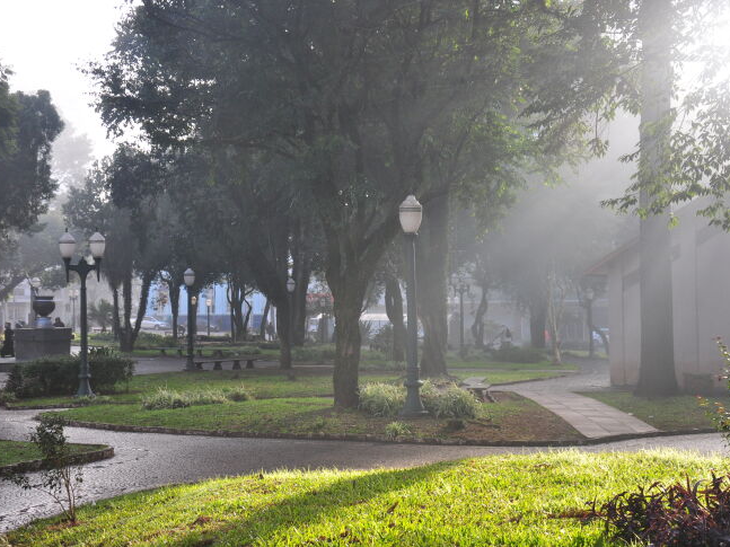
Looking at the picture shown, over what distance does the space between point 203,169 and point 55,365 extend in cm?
883

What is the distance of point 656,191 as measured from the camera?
10.1 metres

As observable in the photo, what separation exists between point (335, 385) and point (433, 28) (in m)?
7.37

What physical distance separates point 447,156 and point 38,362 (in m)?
11.9

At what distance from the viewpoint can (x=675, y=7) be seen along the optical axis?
981cm

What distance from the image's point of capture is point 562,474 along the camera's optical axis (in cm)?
689

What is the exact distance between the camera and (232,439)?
40.4 feet

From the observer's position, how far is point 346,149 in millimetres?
17467

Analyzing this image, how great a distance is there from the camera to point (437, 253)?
22.7 m

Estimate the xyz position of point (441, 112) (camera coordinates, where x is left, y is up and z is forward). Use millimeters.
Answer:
(-1512, 3178, 14219)

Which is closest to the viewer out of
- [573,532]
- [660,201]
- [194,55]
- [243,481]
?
[573,532]

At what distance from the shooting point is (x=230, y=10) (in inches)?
573

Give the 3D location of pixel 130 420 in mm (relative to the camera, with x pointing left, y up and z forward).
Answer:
(4563, -2853, 14177)

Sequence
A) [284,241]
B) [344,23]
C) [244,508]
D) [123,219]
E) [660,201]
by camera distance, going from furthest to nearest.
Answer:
[123,219]
[284,241]
[344,23]
[660,201]
[244,508]

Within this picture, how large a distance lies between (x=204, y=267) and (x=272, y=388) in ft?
73.5

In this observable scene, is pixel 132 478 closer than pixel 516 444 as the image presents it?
Yes

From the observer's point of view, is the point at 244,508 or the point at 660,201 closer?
the point at 244,508

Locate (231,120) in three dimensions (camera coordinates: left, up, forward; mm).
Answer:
(2703, 3117, 14760)

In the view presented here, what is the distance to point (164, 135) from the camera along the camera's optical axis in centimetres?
1539

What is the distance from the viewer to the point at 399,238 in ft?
89.8

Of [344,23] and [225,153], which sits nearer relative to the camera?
[344,23]

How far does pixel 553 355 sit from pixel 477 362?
150 inches

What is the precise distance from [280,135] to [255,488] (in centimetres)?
914
